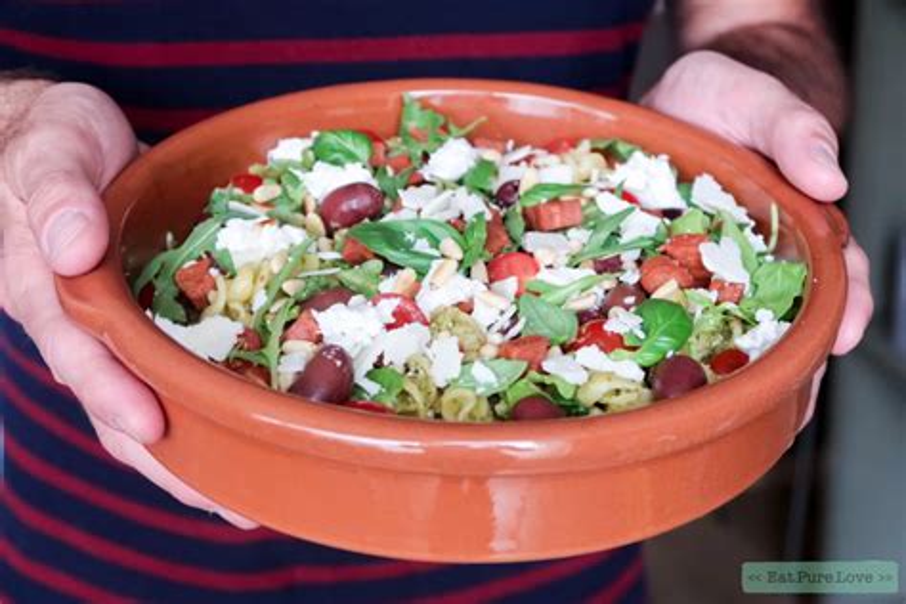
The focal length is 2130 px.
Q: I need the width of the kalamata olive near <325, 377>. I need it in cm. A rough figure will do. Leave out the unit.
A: 2
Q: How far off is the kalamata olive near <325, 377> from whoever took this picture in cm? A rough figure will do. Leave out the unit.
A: 84
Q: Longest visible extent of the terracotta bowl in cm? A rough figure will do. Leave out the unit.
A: 28
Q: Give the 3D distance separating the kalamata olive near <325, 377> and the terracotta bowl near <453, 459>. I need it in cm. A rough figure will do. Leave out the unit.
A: 9
